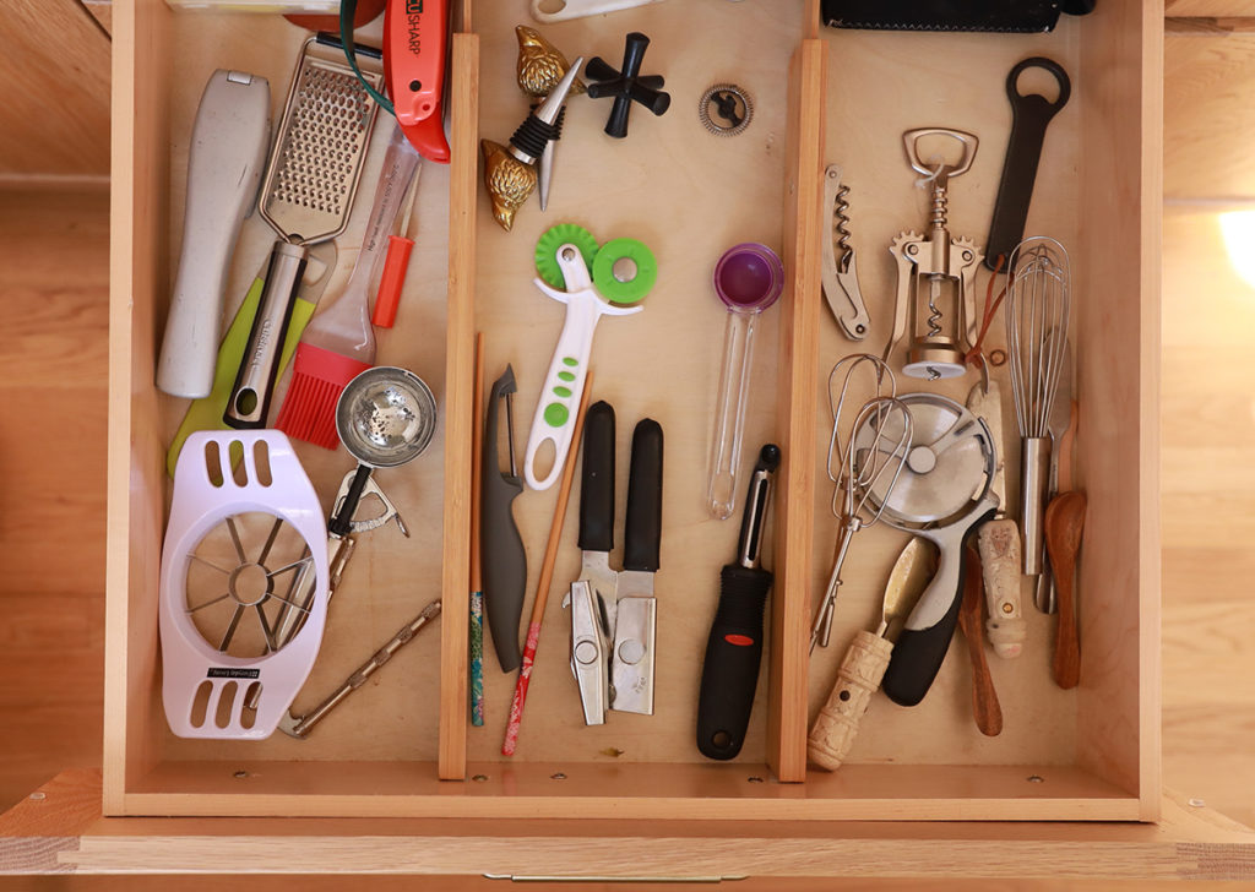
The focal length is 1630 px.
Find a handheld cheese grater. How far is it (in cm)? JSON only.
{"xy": [305, 200], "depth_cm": 101.4}
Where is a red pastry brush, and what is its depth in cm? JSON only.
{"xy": [345, 317], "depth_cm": 101.6}
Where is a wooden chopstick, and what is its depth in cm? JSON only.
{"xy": [545, 576], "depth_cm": 100.9}
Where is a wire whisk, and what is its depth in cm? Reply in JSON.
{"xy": [1036, 369], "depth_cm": 103.5}
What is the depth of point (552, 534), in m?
1.011
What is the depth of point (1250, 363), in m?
1.193
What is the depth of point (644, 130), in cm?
102.8
